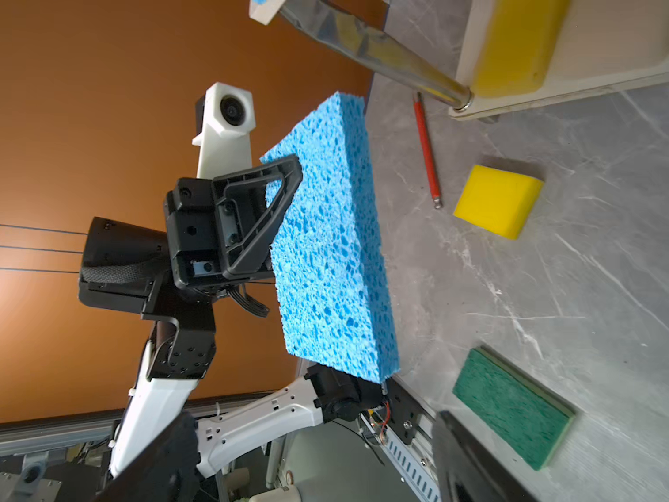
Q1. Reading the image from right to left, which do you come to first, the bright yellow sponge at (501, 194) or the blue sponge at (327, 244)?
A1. the bright yellow sponge

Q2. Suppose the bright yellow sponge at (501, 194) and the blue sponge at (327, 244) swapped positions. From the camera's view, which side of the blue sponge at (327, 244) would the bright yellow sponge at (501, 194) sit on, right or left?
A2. left

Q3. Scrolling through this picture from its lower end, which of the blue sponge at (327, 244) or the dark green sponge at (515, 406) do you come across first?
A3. the dark green sponge

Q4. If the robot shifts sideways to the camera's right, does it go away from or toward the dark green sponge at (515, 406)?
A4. toward

